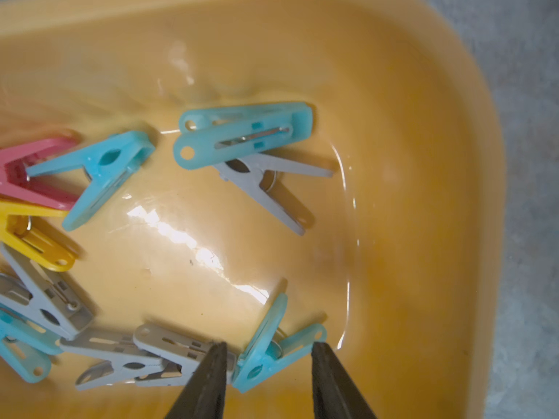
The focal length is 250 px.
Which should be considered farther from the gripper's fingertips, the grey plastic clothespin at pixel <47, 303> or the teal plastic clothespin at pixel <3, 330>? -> The teal plastic clothespin.
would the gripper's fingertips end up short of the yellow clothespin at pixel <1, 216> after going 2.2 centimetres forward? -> Yes.
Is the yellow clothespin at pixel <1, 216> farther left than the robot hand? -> Yes.
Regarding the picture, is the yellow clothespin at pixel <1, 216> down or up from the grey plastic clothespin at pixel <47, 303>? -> Up.
